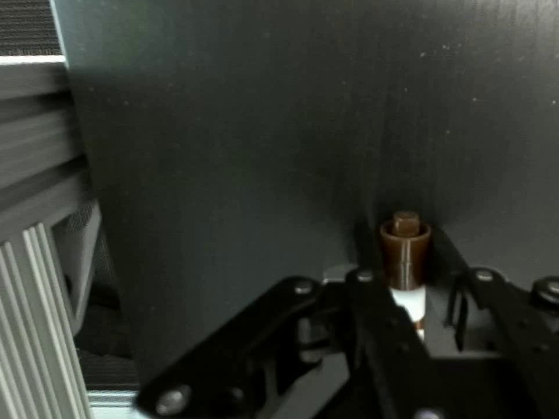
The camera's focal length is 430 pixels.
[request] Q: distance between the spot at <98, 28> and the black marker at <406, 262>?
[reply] About 13.5 cm, straight-line.
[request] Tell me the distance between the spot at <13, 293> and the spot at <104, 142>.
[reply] Just about 6.3 cm.
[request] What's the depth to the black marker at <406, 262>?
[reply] The black marker at <406, 262> sits about 15.4 cm away.
